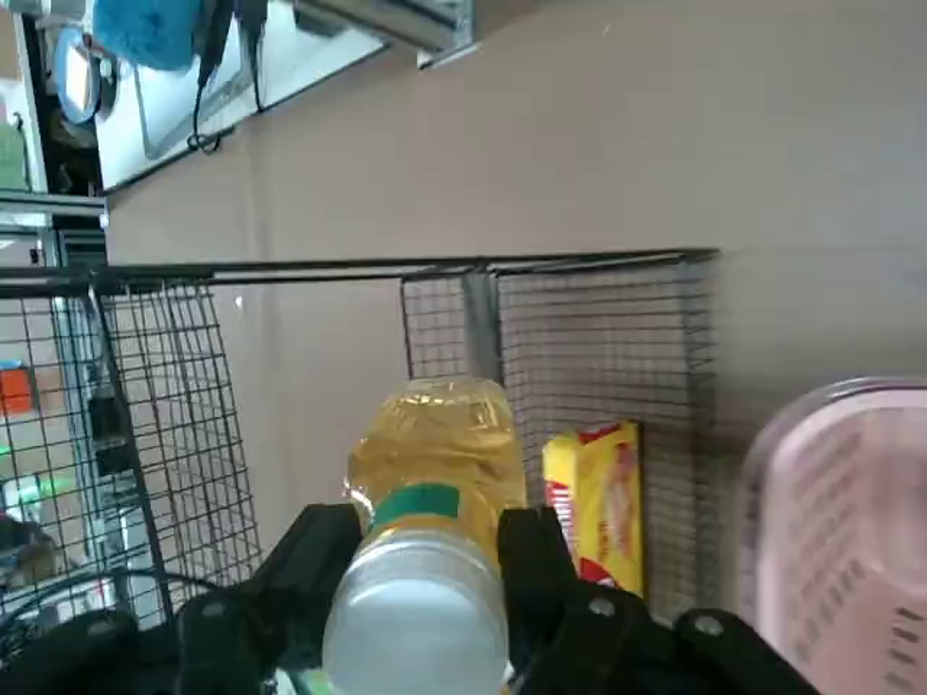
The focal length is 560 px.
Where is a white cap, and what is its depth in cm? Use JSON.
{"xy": [416, 626], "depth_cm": 10.6}
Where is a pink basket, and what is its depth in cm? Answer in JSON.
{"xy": [832, 587], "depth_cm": 34.5}
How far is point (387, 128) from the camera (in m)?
0.67
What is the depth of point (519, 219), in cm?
55.8
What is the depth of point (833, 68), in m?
0.37
